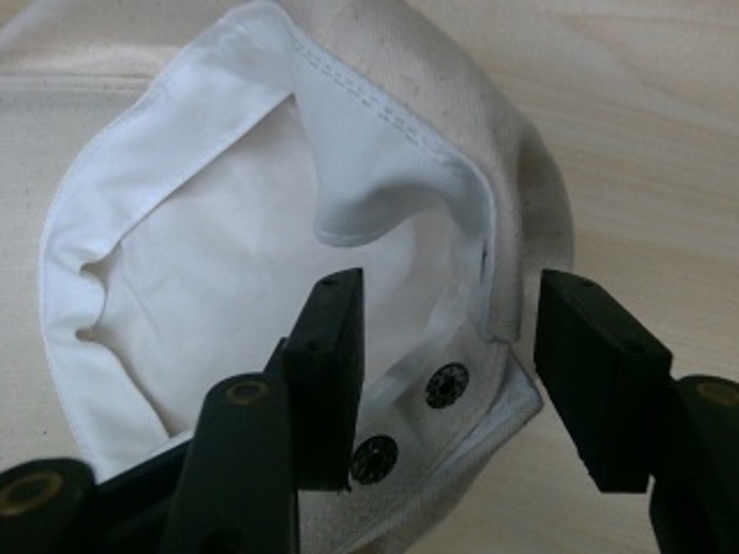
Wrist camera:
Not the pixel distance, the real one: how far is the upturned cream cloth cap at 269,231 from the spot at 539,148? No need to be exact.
Approximately 11 cm
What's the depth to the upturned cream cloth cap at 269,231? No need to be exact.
Approximately 20 cm
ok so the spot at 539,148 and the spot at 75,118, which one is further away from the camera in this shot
The spot at 75,118
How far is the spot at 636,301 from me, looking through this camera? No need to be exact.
Approximately 18 cm
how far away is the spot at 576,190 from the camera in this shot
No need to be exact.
Approximately 18 cm
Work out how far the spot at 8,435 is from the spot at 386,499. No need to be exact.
Approximately 23 cm
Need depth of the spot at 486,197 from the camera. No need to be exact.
Approximately 9 cm
